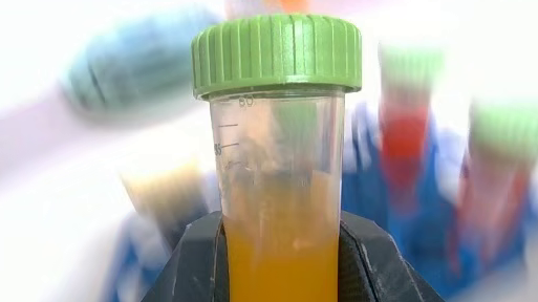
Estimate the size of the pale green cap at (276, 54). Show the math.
True span ≈ 3.1 cm
Edge pixels: (194, 58), (360, 50)
Span in pixels = √((360 − 194)² + (58 − 50)²) = 166 px
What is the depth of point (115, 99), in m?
0.467
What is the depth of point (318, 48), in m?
0.071
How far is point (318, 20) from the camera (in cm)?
7.1
